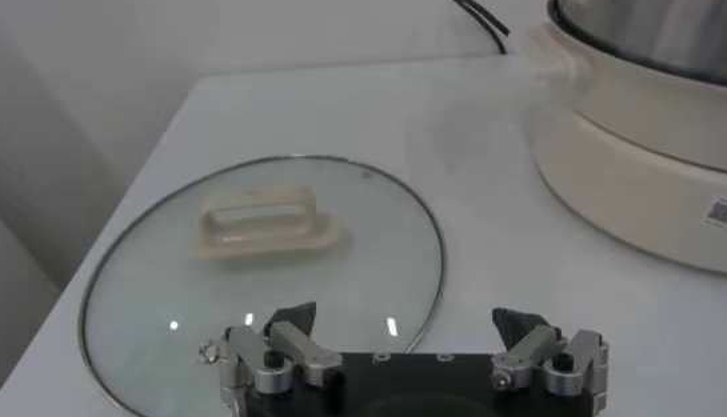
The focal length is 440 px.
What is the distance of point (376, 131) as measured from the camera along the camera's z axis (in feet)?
1.670

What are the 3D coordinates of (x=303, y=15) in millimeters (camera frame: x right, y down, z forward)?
(-82, -266, 606)

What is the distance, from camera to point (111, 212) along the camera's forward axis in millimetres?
804

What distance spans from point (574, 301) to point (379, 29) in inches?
18.31

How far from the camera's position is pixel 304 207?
329 mm

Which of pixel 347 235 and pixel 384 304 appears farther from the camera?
pixel 347 235

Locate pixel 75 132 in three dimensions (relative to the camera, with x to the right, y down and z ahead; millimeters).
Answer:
(-450, -119, 701)

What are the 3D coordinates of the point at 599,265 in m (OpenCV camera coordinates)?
(0.187, 0.045, 0.338)

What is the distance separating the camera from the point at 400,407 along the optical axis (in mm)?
135

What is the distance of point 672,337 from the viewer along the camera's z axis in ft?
0.939

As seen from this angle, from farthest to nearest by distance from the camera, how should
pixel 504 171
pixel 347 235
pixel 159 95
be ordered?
pixel 159 95, pixel 504 171, pixel 347 235

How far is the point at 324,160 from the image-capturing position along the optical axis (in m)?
0.460

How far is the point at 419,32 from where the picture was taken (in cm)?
62.7

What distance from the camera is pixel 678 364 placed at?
27.2cm

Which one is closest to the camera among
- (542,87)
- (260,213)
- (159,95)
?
(260,213)

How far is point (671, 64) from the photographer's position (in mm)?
258

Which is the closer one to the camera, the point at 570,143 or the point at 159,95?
the point at 570,143

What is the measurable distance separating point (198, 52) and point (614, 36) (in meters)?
0.542

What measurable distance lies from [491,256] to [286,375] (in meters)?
0.243

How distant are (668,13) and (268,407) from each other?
0.295 meters

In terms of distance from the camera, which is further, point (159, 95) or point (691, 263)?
point (159, 95)

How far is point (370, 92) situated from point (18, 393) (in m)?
0.462

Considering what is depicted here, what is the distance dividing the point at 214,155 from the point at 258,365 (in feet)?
1.252
